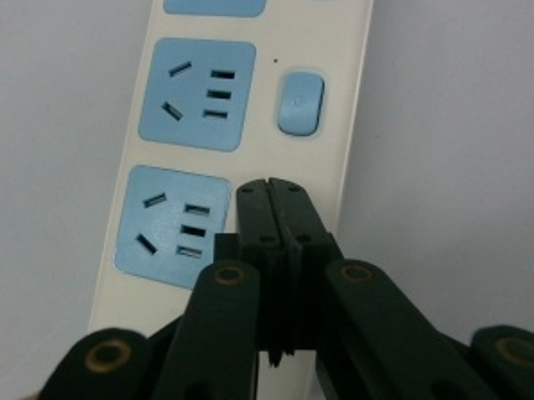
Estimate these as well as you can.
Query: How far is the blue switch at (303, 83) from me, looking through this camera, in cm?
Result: Depth: 11.1cm.
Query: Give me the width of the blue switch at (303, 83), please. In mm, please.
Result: I'd put it at 11mm.
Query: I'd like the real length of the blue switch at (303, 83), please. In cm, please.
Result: That's around 1.9cm.
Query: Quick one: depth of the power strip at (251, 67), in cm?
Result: Maybe 11.7cm.
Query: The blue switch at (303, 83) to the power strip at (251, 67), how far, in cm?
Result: They're about 1.7cm apart.
